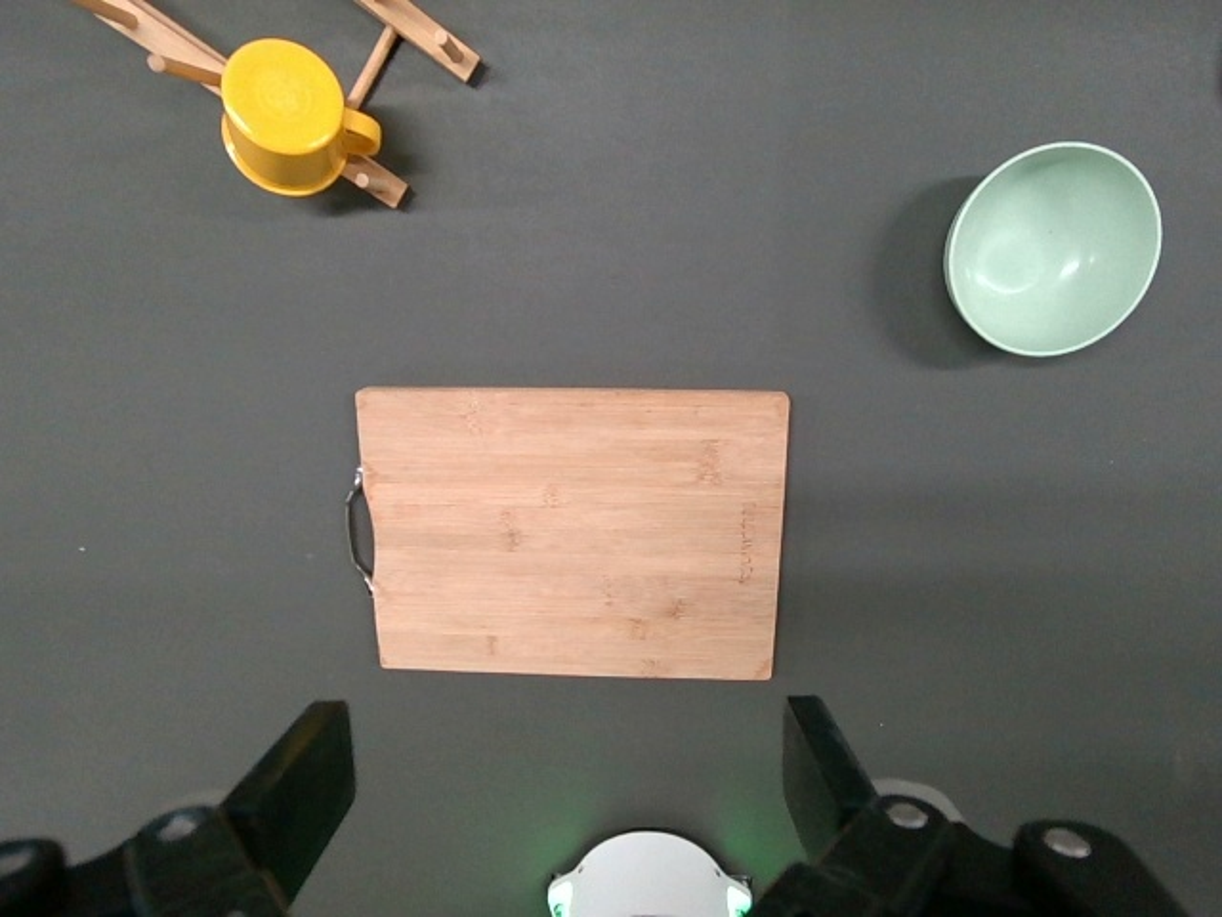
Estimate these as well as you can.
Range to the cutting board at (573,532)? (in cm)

58.6

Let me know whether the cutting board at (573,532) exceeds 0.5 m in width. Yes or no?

No

